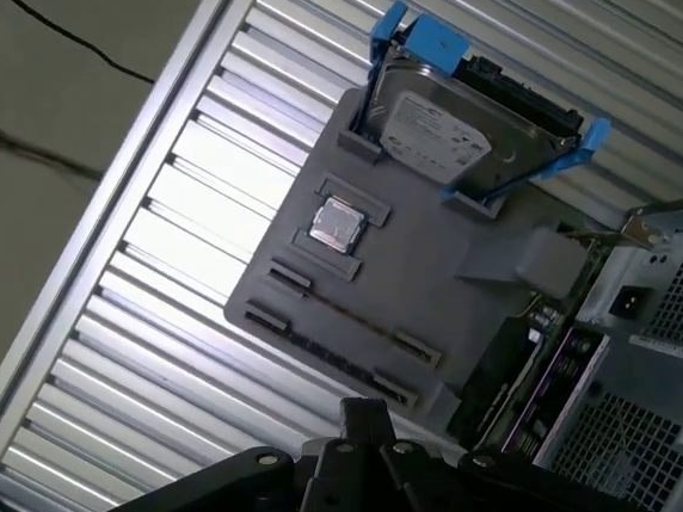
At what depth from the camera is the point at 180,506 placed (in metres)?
0.084

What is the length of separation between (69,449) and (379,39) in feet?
1.211

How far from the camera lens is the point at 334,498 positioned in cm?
8.5

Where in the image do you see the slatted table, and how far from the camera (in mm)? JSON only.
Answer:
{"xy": [176, 227], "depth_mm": 364}

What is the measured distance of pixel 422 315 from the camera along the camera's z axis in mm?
364

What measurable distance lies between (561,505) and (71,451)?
0.386 metres

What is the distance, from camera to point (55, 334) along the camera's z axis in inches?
14.08

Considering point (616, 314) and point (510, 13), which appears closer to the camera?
point (616, 314)

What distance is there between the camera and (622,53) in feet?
1.254

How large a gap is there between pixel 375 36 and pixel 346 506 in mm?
198

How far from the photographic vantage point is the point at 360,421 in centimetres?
13.7

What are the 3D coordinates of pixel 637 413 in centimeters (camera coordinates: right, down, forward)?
(16.5, 8.8, 26.3)

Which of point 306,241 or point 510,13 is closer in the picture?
point 306,241

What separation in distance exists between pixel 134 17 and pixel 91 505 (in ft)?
3.461

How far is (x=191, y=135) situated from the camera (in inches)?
14.38

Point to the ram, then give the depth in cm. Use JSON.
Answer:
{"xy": [356, 316], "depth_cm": 36.0}

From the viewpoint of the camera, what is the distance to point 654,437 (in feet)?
0.800

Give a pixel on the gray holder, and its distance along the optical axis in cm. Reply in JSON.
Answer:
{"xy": [449, 287], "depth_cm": 36.5}

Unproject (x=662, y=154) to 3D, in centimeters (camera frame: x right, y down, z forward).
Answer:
(25.7, -8.1, 38.2)
